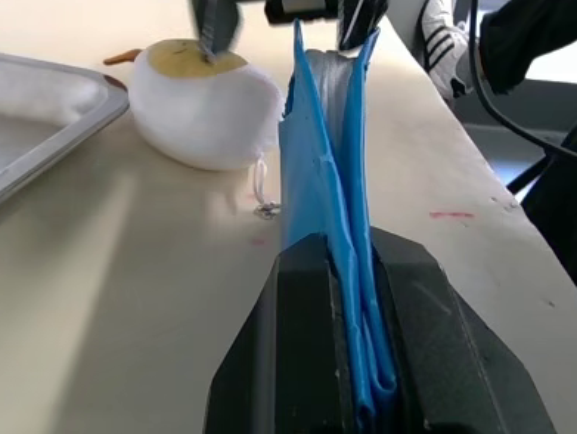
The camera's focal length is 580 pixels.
the point at (402, 291) distance from viewpoint (mm): 71
the point at (166, 272) depth value (mm): 201
less depth (the point at (328, 290) vs the point at (18, 143)): point at (328, 290)
more distant of the point at (9, 322) / the point at (33, 195): point at (33, 195)
true distance the point at (5, 136) to the point at (18, 143) (mm): 12
the point at (5, 136) depth (from camera) (mm): 282
